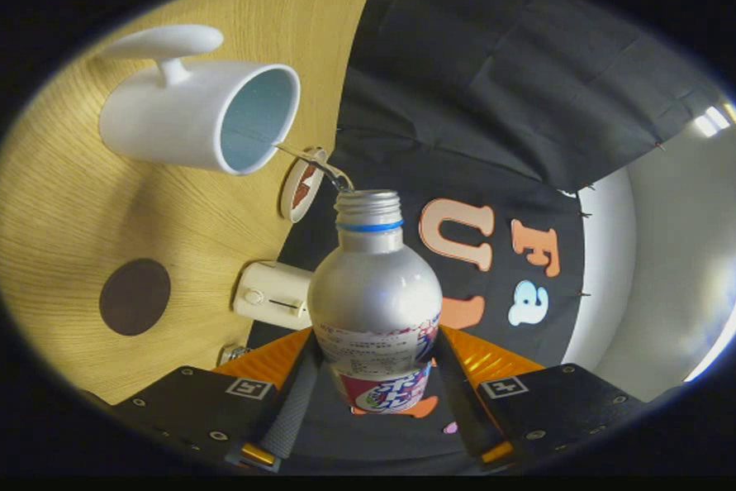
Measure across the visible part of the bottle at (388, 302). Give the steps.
Actual size ≈ 5.8 cm
Endpoints: (309, 289), (439, 311)
Apparent size = √((439 − 309)² + (311 − 289)²) = 132 px
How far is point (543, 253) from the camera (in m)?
0.931
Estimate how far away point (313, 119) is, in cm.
49.5
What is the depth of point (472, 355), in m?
0.101
